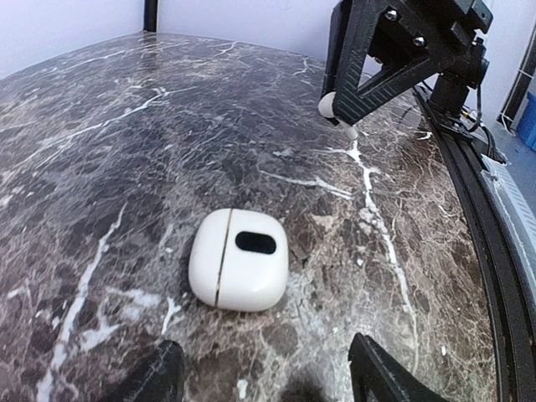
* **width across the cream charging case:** 4.3 cm
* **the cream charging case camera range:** 11.9 cm
